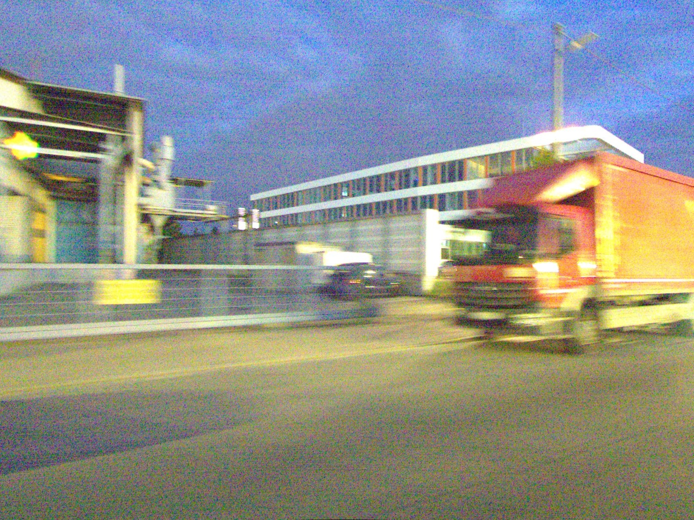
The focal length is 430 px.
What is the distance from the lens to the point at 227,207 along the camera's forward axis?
3463 cm

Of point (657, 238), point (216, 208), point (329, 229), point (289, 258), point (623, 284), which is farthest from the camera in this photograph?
point (216, 208)

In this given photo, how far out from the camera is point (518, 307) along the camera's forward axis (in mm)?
7781

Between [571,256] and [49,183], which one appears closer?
[571,256]

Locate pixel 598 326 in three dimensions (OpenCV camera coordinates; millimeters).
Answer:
(4777, 1214, 8095)

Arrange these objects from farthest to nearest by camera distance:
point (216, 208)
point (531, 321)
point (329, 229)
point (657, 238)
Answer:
point (216, 208)
point (329, 229)
point (657, 238)
point (531, 321)

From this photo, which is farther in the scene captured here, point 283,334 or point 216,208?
point 216,208

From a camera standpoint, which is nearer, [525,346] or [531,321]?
[531,321]

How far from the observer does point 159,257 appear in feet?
158

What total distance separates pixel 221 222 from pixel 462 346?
2986cm

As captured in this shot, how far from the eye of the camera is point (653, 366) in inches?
264

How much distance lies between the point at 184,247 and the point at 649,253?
4135 centimetres

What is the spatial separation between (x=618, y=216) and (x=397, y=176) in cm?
5476

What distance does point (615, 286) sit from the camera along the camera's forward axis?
805 cm

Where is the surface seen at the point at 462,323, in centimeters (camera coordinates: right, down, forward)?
(226, 119, 832)

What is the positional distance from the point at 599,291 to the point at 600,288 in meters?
0.08

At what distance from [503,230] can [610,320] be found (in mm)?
2680

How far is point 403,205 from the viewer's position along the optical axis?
66.9 meters

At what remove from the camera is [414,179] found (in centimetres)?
6009

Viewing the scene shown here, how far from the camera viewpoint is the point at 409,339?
9166 mm

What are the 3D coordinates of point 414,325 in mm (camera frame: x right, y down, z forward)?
(1717, 1593, 10794)

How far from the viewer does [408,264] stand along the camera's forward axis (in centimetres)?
2136

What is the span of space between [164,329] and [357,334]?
4.01 m
